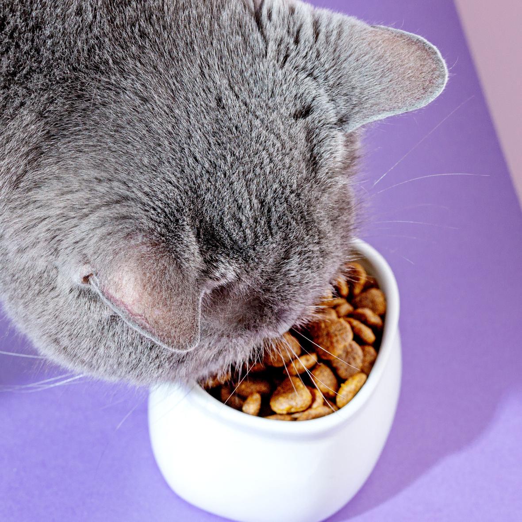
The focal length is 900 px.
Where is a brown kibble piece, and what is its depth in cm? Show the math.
Location: (330, 337)
Edges: (313, 342), (351, 331)
Size in the image = √((351 - 313)² + (342 - 331)²) = 40 px
True size ≈ 1.5 cm
Depth = focal length · true size / size in the image = 900 · 1.5 / 40 = 33.8 cm
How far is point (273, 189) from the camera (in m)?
0.28
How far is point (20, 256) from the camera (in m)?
0.30
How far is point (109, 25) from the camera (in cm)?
29.2
